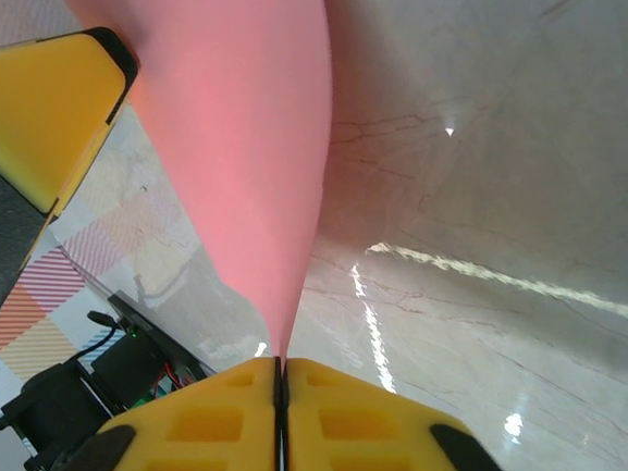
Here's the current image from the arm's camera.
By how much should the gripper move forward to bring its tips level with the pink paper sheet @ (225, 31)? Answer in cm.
2.9 cm
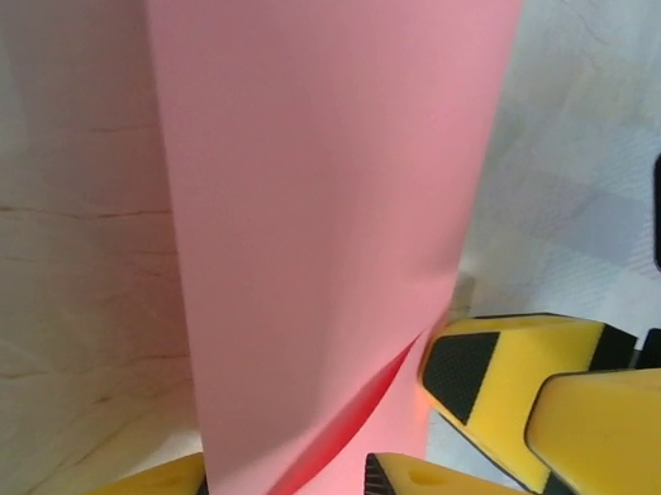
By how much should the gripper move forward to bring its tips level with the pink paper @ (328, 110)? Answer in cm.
2.3 cm
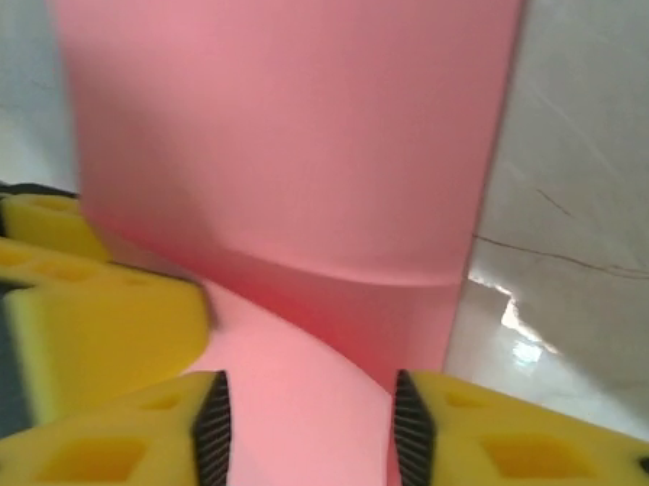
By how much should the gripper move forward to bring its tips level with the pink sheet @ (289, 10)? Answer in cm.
6.0 cm
